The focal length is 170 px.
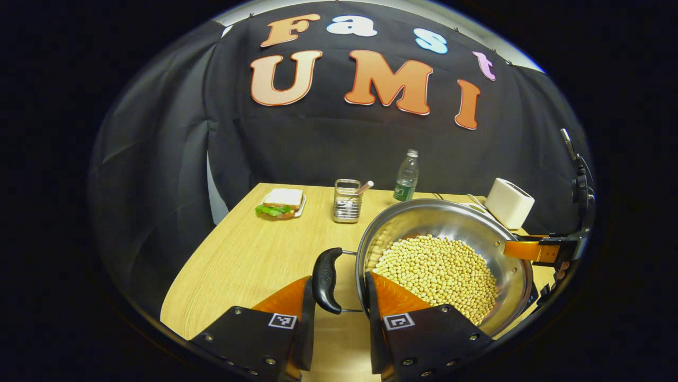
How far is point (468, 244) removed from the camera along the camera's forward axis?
22.8 centimetres

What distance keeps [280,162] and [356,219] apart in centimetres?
48.8

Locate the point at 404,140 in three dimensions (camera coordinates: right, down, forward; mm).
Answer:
(292, -265, 667)

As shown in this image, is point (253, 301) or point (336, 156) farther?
point (336, 156)

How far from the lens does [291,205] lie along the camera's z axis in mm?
457

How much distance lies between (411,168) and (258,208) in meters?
0.457

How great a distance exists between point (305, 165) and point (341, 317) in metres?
0.676

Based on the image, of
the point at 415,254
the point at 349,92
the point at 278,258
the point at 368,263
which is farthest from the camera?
the point at 349,92

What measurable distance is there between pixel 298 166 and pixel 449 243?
0.682 m

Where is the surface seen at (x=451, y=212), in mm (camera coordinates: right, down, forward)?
(195, 37, 246)

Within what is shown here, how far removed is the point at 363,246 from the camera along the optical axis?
16.7 cm

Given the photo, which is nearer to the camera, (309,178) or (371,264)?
(371,264)

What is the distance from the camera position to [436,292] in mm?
159

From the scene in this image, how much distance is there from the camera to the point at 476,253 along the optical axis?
0.209 metres

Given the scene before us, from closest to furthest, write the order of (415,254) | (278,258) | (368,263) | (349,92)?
(368,263), (415,254), (278,258), (349,92)

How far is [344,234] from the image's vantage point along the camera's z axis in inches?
16.56

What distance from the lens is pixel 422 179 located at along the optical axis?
2.465 ft

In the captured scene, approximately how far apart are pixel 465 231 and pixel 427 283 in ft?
0.460

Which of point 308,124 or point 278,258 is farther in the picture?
point 308,124

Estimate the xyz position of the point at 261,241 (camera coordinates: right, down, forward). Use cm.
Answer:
(-18.3, 13.0, 36.1)

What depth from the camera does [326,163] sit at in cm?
74.2

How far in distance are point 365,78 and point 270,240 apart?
721mm

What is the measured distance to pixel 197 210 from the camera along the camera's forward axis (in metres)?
0.561
